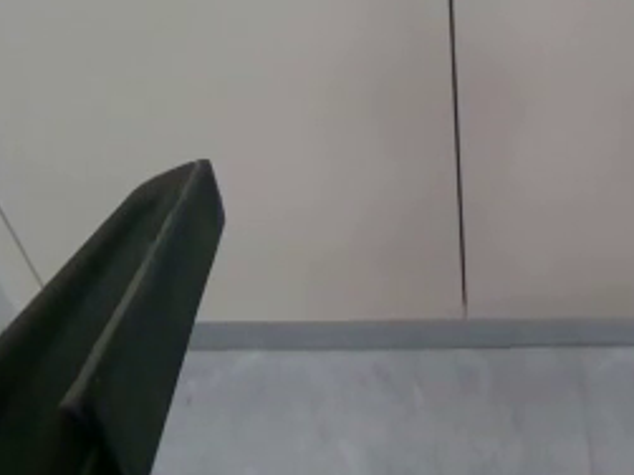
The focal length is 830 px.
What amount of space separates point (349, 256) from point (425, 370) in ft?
0.729

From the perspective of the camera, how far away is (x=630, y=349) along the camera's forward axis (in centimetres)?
85.4

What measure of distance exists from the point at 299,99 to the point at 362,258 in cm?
17.8

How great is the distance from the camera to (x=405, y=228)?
69.8 centimetres

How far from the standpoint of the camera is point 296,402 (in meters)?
0.901

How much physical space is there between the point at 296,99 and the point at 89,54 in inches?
5.77

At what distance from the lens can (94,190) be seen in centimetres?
71.6

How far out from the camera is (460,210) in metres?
0.674

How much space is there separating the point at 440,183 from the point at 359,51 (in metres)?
0.136

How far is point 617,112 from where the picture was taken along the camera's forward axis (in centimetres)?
57.6

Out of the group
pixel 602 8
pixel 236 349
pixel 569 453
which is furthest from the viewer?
pixel 236 349

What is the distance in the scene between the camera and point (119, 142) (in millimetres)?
673

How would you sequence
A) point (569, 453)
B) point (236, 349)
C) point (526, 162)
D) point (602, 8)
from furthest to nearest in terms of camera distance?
point (236, 349) → point (569, 453) → point (526, 162) → point (602, 8)

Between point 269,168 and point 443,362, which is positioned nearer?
point 269,168

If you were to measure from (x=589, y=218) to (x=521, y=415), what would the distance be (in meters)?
0.264

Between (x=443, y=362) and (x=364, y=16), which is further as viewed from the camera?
(x=443, y=362)

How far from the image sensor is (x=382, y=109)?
610mm

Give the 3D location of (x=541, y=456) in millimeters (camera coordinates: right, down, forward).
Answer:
(224, 218, 797)

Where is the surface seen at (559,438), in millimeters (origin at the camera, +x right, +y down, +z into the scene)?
(245, 204, 807)

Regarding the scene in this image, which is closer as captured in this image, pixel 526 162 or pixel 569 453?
pixel 526 162

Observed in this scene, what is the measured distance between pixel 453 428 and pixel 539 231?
0.263 m

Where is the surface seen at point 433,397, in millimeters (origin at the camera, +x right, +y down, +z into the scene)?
(125, 170, 871)

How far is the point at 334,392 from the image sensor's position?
0.899 m
